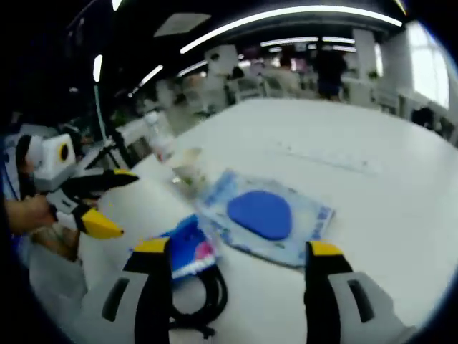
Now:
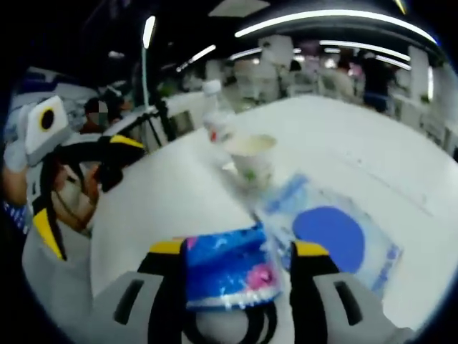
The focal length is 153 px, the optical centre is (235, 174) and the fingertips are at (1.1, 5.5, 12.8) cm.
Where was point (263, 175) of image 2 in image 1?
[198, 179]
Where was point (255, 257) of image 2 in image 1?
[199, 237]
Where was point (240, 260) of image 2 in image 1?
[188, 241]
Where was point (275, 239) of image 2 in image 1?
[213, 223]
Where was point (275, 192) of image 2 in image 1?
[210, 189]
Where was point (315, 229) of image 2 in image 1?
[245, 210]
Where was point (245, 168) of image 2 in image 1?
[183, 176]
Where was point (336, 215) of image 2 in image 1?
[262, 195]
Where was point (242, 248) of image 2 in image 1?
[185, 231]
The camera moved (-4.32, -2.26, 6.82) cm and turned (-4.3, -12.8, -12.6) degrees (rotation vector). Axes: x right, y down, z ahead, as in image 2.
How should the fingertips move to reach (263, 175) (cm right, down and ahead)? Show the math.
Same point in image 1: (198, 179)
Lens distortion: too large to triangulate
Depth by eye ≈ 21.8 cm
Right of the camera = (x − centre x) × depth ÷ focal length = (263 − 235) × 21.8 ÷ 153 = 4.0 cm
Down from the camera = (y − centre y) × depth ÷ focal length = (175 − 174) × 21.8 ÷ 153 = 0.1 cm
Offset = (right, down, depth) − fingertips = (4.0, 0.1, 21.8) − (1.1, 5.5, 12.8) = (2.9, -5.4, 9.0) cm
If I closed now, would that point be between the fingertips? no
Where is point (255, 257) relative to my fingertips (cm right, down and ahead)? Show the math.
Same point in image 1: (199, 237)
Lens distortion: too large to triangulate
Depth by eye ≈ 13.5 cm
Right of the camera ≈ 2.1 cm
Down from the camera ≈ 8.2 cm
Offset = (right, down, depth) − fingertips = (2.1, 8.2, 13.5) − (1.1, 5.5, 12.8) = (1.0, 2.7, 0.7) cm
If I closed now, would that point be between the fingertips? no
